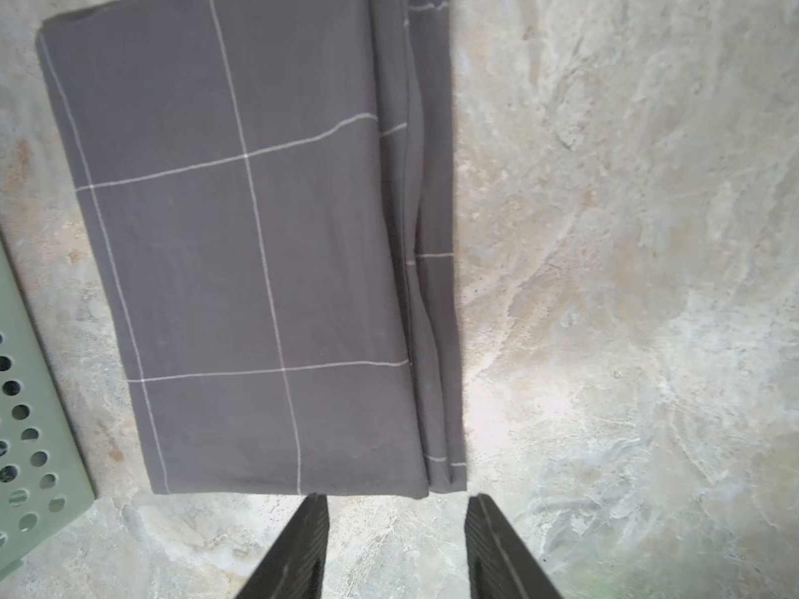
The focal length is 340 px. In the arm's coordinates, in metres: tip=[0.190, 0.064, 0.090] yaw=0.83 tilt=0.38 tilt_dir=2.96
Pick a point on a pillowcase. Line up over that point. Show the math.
Pillowcase: pixel (252, 260)
Where the gripper would land: (435, 391)
Gap right in the image: about -0.098 m
Gap up in the image: about 0.062 m
Image right, in the arm's axes = (cos(yaw), sin(yaw)) = (cos(0.83), sin(0.83)) = (0.675, 0.738)
Image up, in the arm's axes = (-sin(yaw), cos(yaw)) = (-0.738, 0.675)
Move = gap right * image right + gap up * image up = -0.098 * (0.675, 0.738) + 0.062 * (-0.738, 0.675) = (-0.112, -0.030) m
Goal = tip + move = (0.190, 0.064) + (-0.112, -0.030) = (0.078, 0.034) m
Length of the move = sqrt((-0.112)^2 + (-0.030)^2) = 0.116 m
Lined up before moving (within 0.02 m)? 0.116 >= 0.02, so no
